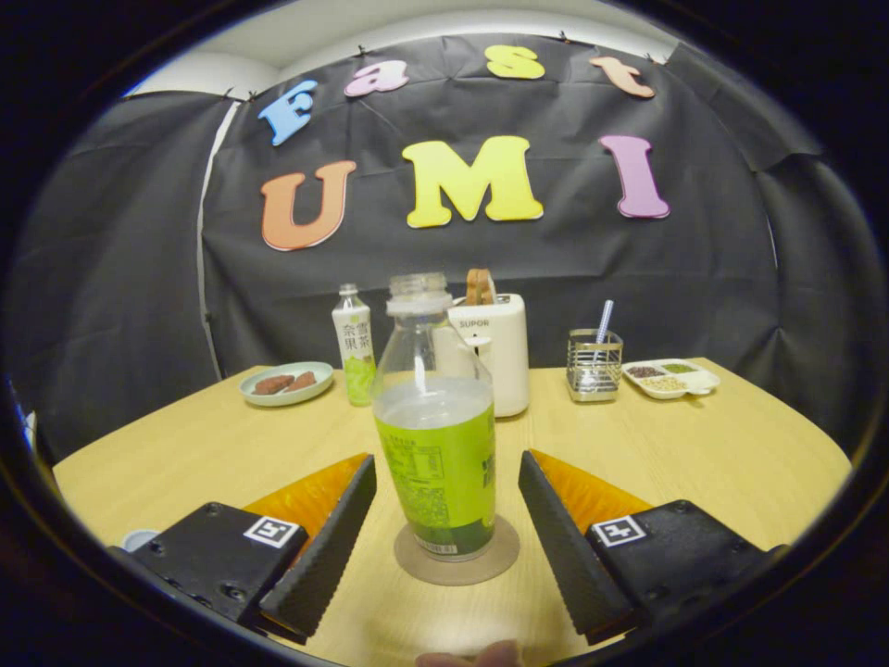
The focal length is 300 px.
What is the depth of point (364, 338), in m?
0.449
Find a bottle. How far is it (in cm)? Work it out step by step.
Pixel: (431, 383)
Edge pixels: (376, 421), (492, 413)
Size in the image = √((492 - 376)² + (421 - 413)²) = 116 px
True size ≈ 5.6 cm
Depth = focal length × true size / size in the image = 300 × 5.6 / 116 = 14.5 cm
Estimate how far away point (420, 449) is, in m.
0.129
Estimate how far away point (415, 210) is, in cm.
66.0
